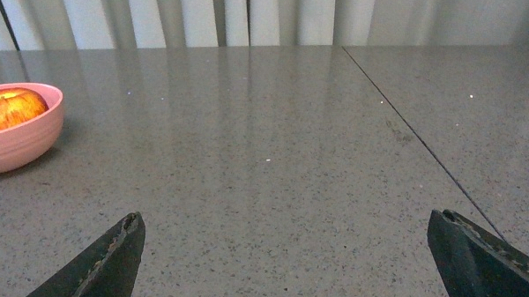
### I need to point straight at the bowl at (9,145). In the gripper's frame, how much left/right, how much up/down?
left 0.218 m, down 0.088 m

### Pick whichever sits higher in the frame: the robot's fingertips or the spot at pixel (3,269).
the robot's fingertips

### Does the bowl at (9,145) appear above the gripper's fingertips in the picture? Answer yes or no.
yes

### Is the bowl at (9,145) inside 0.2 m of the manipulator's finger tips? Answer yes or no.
no

